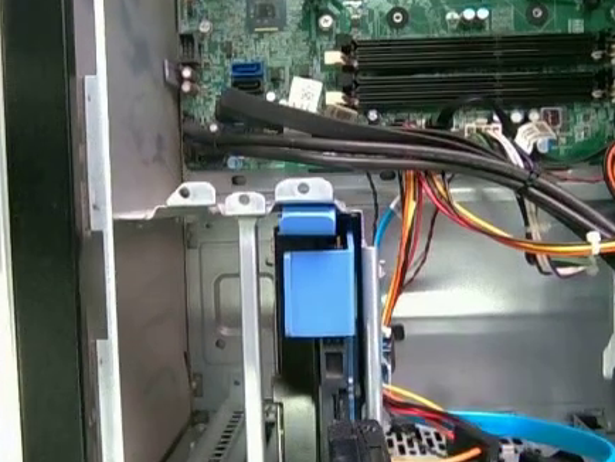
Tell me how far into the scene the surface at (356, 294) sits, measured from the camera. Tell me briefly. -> The surface at (356, 294) is at a depth of 7.1 in.
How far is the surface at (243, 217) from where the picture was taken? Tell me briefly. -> Seen from the camera, the surface at (243, 217) lies at a depth of 6.8 in.
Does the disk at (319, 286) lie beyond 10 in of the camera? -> no
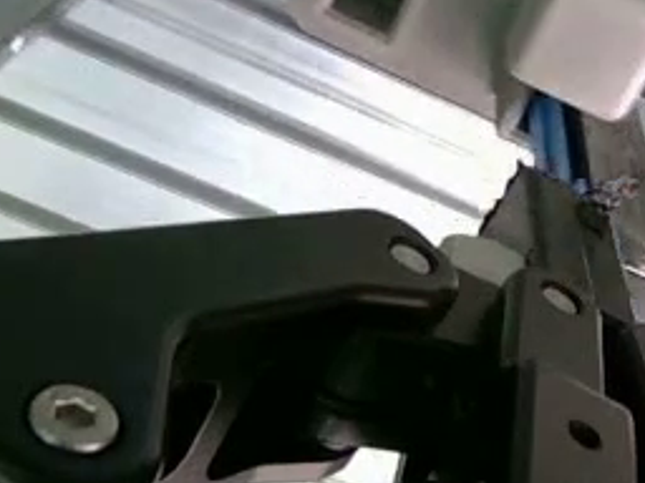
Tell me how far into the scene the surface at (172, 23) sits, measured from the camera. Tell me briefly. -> The surface at (172, 23) is at a depth of 14.6 in.
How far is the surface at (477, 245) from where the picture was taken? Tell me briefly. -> Seen from the camera, the surface at (477, 245) lies at a depth of 5.4 in.
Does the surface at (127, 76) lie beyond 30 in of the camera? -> no
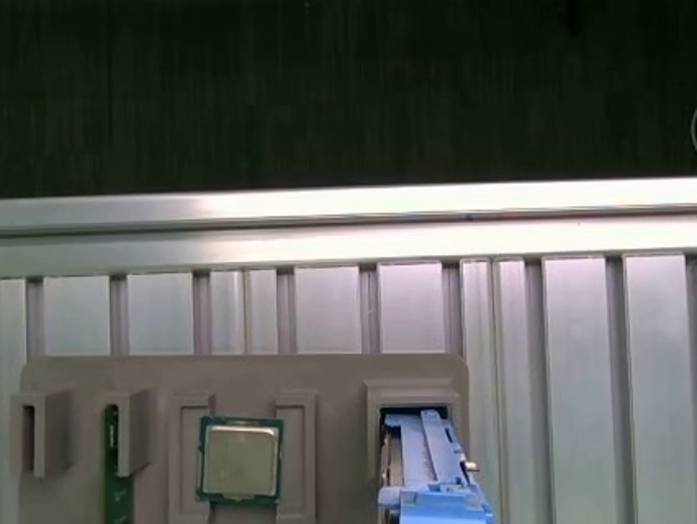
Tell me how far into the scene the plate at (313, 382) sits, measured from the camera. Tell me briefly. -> The plate at (313, 382) is at a depth of 11.7 in.
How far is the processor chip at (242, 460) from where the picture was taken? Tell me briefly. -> Seen from the camera, the processor chip at (242, 460) lies at a depth of 11.2 in.
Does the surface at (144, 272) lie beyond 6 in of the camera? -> yes
